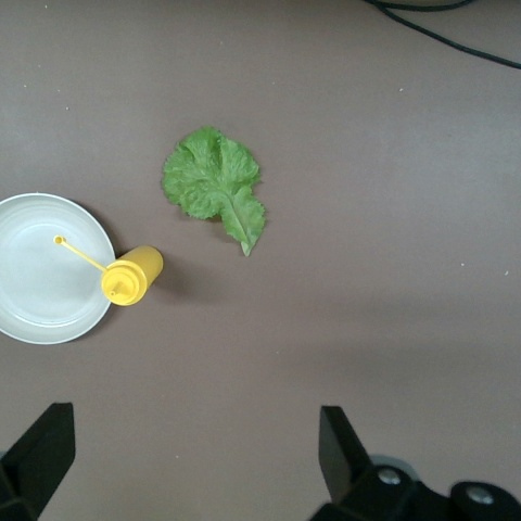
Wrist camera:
Input: how far till the fingertips are even with the lettuce leaf
Output: roughly 15.5 inches
Input: How should the TCP move vertically in its camera image, up or down, to point straight at the lettuce leaf?
Output: up
